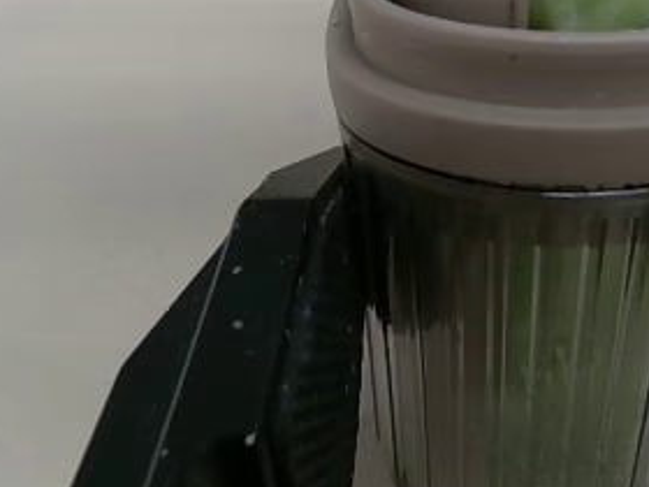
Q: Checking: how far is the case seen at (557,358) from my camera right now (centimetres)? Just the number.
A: 8.2
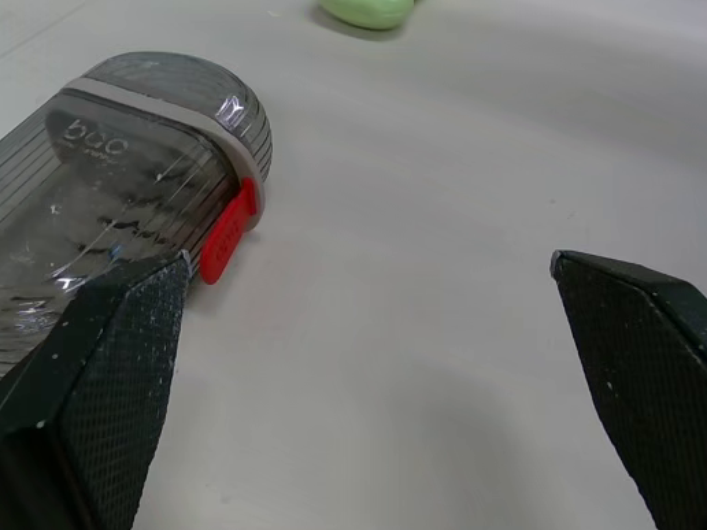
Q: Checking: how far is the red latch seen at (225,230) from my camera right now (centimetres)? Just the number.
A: 14.8
